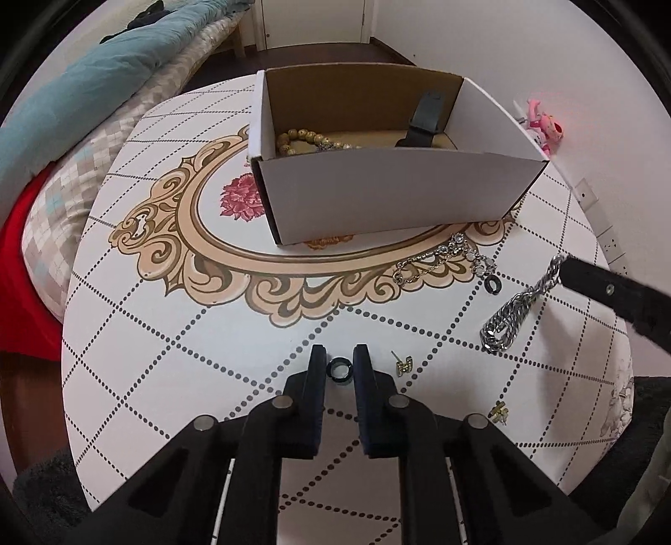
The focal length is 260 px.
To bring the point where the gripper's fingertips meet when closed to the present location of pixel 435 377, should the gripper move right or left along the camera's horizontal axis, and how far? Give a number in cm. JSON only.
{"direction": "right", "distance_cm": 5.6}

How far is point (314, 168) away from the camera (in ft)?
0.345

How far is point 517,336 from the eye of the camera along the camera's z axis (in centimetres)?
14.2

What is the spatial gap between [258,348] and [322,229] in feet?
0.258

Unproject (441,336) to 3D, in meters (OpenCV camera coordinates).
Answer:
(0.062, 0.030, 0.142)

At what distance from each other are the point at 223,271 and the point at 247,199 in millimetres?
59

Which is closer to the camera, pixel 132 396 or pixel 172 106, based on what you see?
pixel 132 396

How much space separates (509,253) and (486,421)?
15.2 cm

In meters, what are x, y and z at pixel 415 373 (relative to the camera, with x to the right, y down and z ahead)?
(0.044, 0.049, 0.133)

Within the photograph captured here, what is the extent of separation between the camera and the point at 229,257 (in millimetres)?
156

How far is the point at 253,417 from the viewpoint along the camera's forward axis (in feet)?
0.220

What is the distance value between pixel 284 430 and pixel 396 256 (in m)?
0.123

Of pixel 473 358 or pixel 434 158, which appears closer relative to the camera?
pixel 434 158

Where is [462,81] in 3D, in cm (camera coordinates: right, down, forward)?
(11.4, -18.5, 15.8)

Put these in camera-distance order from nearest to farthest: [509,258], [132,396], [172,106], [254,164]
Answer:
[254,164] → [132,396] → [509,258] → [172,106]

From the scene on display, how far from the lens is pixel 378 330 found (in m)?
0.142

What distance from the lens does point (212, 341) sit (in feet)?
0.443

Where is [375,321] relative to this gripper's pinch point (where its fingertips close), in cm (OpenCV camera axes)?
(2.2, -1.4, 1.3)

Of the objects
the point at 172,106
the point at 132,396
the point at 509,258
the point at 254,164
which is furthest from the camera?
the point at 172,106

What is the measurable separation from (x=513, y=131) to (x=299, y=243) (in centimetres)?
17.9

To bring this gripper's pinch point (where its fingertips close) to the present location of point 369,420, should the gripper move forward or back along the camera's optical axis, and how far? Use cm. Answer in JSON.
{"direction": "back", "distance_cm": 5.8}

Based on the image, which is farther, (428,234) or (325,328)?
(428,234)

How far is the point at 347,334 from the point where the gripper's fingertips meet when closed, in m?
0.014

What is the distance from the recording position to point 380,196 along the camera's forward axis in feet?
0.433

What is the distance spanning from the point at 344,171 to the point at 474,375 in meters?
0.135

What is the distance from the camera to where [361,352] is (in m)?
0.116

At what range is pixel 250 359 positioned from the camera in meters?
0.133
